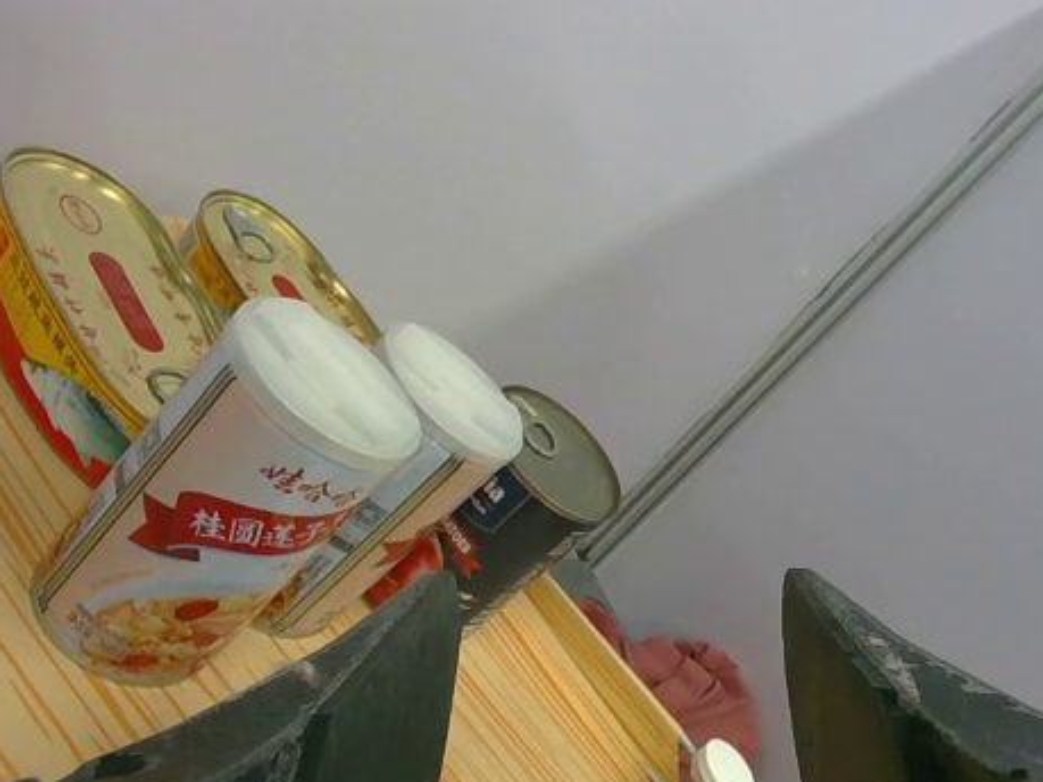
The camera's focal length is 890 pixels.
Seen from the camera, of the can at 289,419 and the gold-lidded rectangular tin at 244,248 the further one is the gold-lidded rectangular tin.
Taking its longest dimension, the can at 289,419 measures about 5 in.
